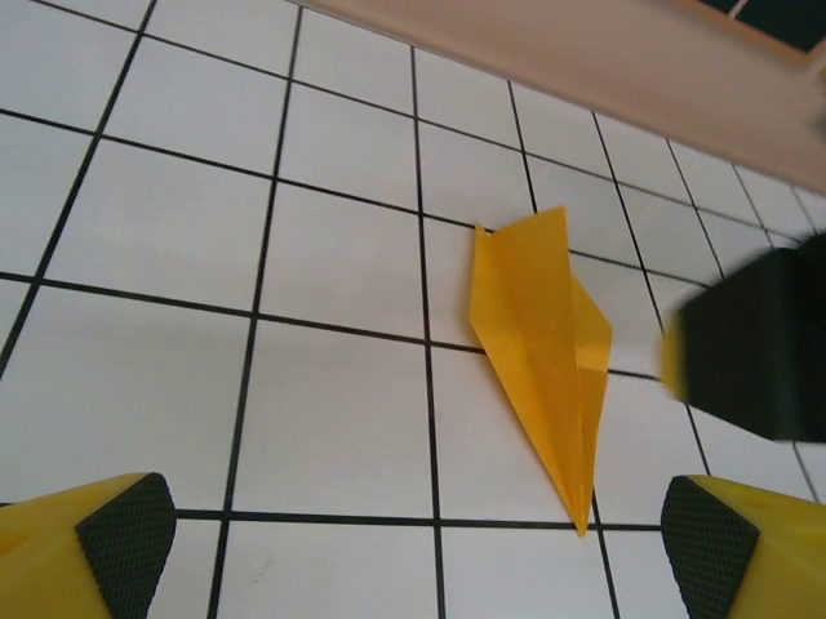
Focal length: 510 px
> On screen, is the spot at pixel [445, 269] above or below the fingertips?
Above
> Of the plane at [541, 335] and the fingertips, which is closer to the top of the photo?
The plane at [541, 335]
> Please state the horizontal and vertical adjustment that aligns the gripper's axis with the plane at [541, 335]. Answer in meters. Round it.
Right: 0.08 m and down: 0.08 m
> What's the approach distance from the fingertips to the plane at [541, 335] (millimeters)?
206 mm
